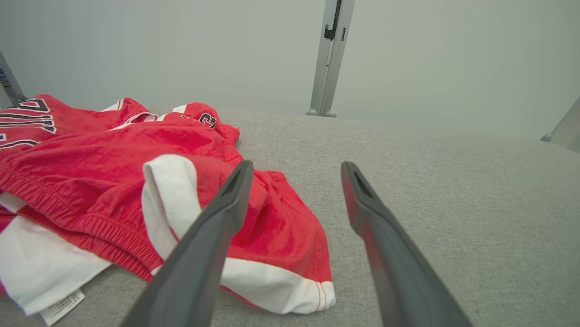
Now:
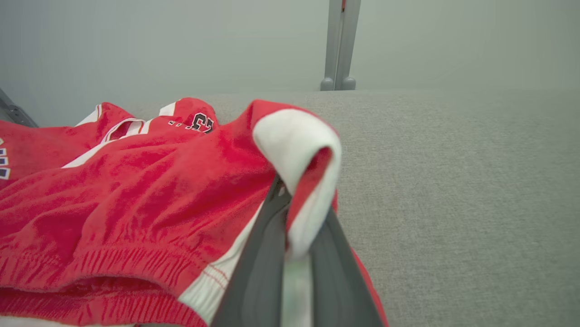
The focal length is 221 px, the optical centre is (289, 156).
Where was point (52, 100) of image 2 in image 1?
[61, 96]
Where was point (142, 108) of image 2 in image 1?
[154, 108]
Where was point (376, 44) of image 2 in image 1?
[354, 87]
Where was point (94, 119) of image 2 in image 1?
[116, 108]
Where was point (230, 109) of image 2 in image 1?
[229, 117]
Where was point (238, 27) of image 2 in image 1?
[242, 58]
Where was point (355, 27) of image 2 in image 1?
[338, 71]
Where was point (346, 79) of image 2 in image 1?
[328, 112]
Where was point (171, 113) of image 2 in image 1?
[182, 111]
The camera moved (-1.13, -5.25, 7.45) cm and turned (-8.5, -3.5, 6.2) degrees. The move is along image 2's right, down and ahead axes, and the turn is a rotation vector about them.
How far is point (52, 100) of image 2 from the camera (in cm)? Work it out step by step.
Same point in image 1: (61, 96)
Lens distortion: too large to triangulate
Depth by eye ≈ 66.6 cm
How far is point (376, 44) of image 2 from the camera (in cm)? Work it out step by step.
Same point in image 1: (354, 87)
Lens distortion: small
Corrected for the turn = (354, 87) rotated by (8.5, 3.5, -6.2) degrees = (363, 39)
Disparity in x = 363 - 376 = -13 px
Pixels from centre = 363 - 289 = 74 px
Depth = (focal length × move right - pixels from centre × move ahead) / disparity = (221 × (-1.13) - 74 × 7.45) / (-13) = (-249.73 - 551.3) / (-13) = -801.03 / (-13) = 61.6 cm
